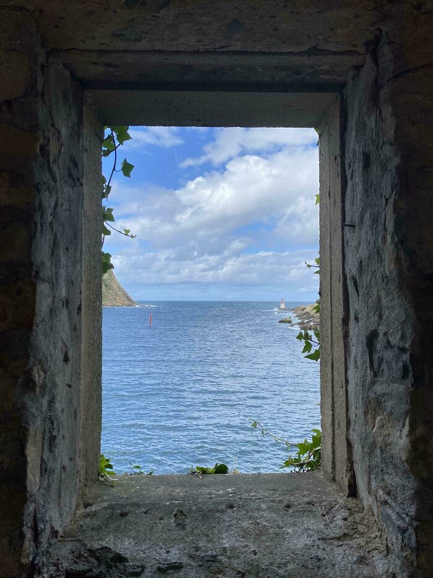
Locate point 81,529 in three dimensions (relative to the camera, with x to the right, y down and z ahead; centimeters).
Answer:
(-37, 65, 109)

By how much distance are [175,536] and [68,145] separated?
1.12 meters

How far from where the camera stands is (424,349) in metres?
0.88

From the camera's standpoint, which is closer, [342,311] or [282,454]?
[342,311]

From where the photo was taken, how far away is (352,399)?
1.20m

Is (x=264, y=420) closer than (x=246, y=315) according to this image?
Yes

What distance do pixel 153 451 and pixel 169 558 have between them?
535 centimetres

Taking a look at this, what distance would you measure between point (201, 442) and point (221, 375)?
857 cm

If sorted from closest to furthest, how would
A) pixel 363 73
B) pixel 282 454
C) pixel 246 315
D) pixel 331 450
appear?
pixel 363 73 < pixel 331 450 < pixel 282 454 < pixel 246 315

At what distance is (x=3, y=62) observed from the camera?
93 centimetres

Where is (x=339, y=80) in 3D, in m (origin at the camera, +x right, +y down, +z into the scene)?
(0.37, -0.63, 1.21)

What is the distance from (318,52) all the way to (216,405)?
9.96 metres

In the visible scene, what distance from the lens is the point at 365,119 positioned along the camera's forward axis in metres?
1.08

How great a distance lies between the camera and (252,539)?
107 centimetres

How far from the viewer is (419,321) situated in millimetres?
882

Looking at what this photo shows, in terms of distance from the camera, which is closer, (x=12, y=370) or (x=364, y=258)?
(x=12, y=370)

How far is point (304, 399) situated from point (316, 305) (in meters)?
8.54

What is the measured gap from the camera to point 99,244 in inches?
57.0

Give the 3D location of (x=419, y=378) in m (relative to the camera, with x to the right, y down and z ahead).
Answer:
(0.45, 0.20, 0.88)

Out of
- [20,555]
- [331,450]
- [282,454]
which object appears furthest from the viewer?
[282,454]

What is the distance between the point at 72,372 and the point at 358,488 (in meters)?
0.91

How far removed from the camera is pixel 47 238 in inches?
38.7

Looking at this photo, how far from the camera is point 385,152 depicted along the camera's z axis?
0.98 metres
